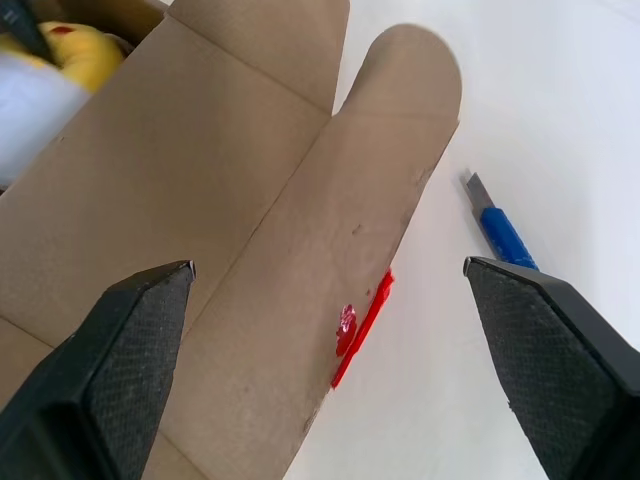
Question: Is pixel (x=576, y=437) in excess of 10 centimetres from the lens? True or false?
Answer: False

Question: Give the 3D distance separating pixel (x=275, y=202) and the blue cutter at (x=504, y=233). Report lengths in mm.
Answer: About 131 millimetres apart.

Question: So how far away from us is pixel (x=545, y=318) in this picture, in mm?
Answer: Close to 69 millimetres.

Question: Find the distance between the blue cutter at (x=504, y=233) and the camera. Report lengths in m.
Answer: I'd say 0.223 metres.

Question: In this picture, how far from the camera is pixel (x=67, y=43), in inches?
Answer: Depth: 7.7 inches.

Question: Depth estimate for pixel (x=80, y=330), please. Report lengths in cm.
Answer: 6.5 centimetres.

